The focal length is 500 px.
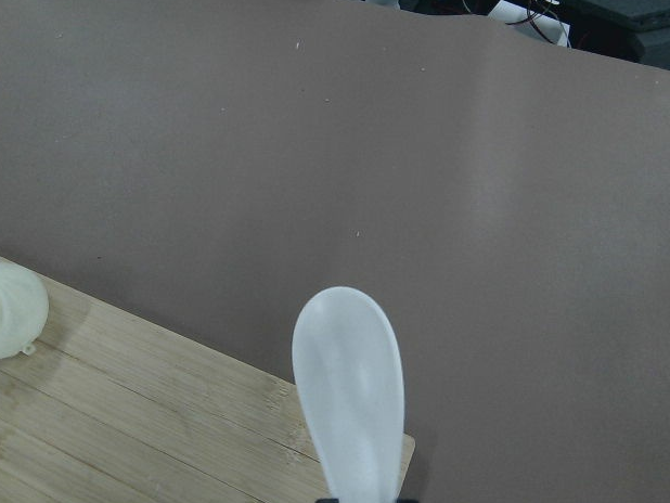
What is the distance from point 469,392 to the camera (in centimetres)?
31.3

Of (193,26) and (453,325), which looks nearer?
(453,325)

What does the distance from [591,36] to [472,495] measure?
1.460 feet

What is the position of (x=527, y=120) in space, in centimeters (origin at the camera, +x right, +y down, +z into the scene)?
(15.8, -10.7, 41.6)

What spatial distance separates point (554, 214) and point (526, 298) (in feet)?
0.25

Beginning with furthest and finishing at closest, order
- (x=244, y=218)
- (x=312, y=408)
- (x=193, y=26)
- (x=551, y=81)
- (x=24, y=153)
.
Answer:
(x=193, y=26) > (x=551, y=81) > (x=24, y=153) > (x=244, y=218) > (x=312, y=408)

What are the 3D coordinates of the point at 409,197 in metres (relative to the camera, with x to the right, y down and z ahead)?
(0.056, -0.040, 0.381)

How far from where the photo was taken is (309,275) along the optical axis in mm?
351

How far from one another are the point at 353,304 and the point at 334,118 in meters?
0.25

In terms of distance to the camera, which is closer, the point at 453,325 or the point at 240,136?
the point at 453,325

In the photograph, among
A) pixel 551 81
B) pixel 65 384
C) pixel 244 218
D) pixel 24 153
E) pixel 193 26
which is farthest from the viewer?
pixel 193 26

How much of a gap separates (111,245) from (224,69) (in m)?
0.19

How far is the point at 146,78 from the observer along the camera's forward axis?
437mm

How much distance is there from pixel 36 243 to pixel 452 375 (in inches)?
11.98

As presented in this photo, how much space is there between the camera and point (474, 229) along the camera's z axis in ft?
1.21

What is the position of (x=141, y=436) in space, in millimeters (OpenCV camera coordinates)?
(-112, 107, 289)

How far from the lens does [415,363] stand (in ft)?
1.05

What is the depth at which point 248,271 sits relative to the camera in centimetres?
35.2

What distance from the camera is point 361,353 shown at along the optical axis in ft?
0.61

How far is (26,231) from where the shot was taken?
1.200ft

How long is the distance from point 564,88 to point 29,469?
1.564ft

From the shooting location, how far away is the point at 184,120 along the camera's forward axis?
1.364 ft

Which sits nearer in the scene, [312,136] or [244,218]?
[244,218]
